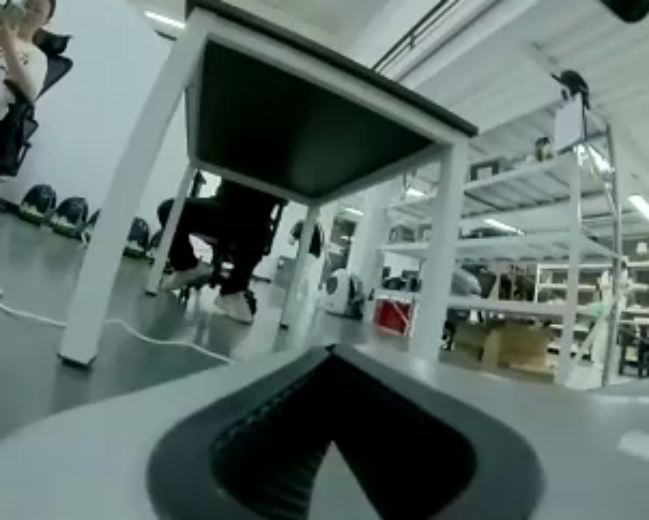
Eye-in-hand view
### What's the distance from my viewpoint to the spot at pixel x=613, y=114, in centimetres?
255.0 cm

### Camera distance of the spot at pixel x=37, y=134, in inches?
98.3 in

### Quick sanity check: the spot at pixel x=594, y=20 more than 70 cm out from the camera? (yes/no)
yes

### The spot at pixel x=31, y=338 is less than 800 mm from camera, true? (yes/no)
yes

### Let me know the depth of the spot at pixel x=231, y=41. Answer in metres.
0.557 m

